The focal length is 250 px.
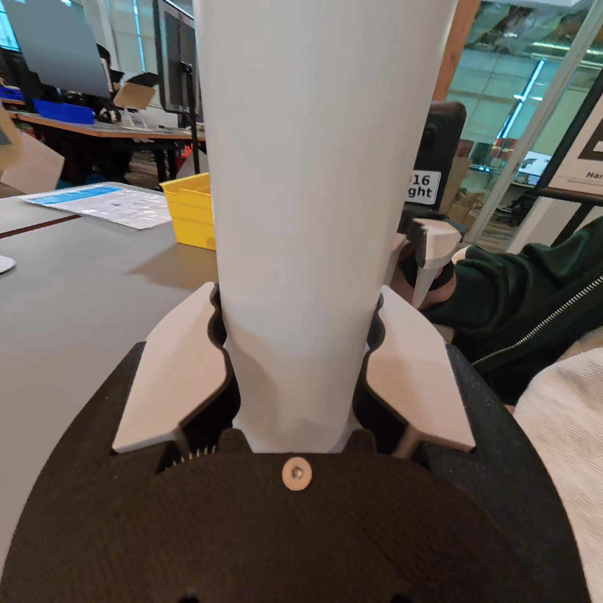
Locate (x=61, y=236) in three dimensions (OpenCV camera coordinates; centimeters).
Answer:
(-40.5, -10.9, 42.6)

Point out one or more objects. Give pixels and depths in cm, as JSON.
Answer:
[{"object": "plastic-sleeved sheet", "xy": [98, 203], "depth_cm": 56.7}, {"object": "yellow bin", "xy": [189, 209], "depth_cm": 42.5}]

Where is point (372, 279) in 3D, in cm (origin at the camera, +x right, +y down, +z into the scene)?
(2.6, -0.8, 9.3)

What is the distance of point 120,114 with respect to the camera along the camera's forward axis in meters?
2.34

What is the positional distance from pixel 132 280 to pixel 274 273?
0.36 meters

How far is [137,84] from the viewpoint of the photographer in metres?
2.00

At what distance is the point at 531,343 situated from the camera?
289mm

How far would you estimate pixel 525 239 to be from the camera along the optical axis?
2.45 m

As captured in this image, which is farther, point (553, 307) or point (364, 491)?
point (553, 307)

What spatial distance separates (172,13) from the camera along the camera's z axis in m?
0.90

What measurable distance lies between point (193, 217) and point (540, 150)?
16.261 feet

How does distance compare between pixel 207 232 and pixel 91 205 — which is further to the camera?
pixel 91 205

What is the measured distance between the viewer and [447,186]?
3.82 meters

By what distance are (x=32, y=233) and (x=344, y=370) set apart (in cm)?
57.6

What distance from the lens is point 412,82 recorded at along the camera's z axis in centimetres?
6.3

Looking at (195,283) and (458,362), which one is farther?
(195,283)

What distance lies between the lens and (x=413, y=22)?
57 mm

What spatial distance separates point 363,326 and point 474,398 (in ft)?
0.15
